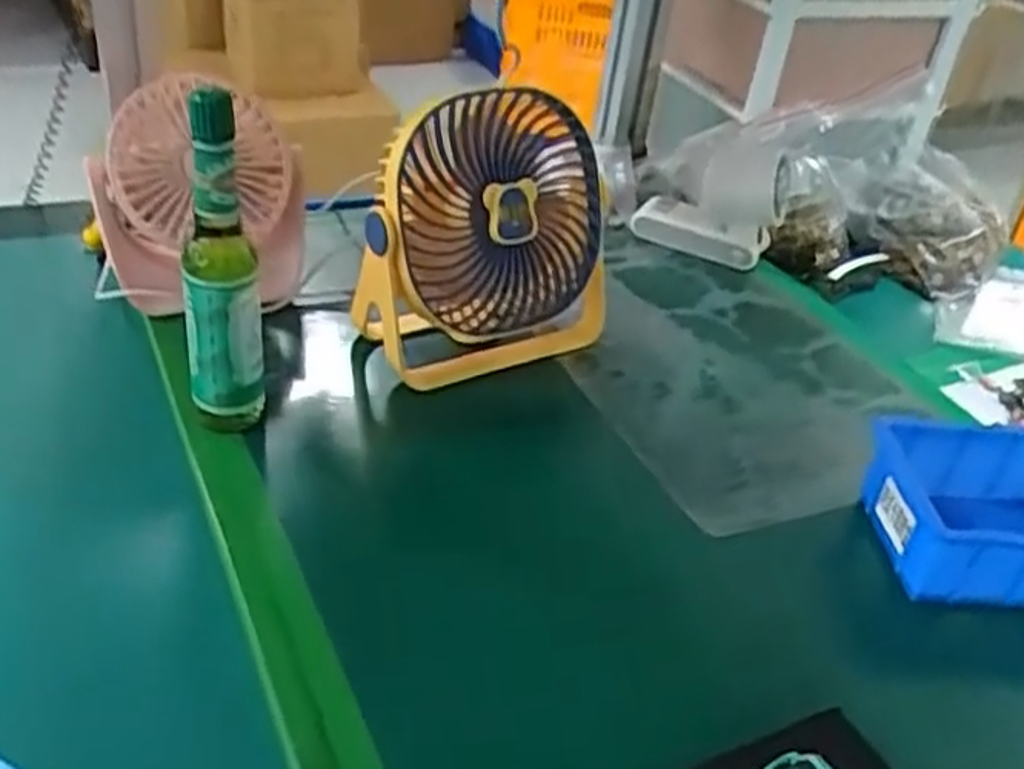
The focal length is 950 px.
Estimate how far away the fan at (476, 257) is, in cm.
61.3
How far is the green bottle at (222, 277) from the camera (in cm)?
49.7
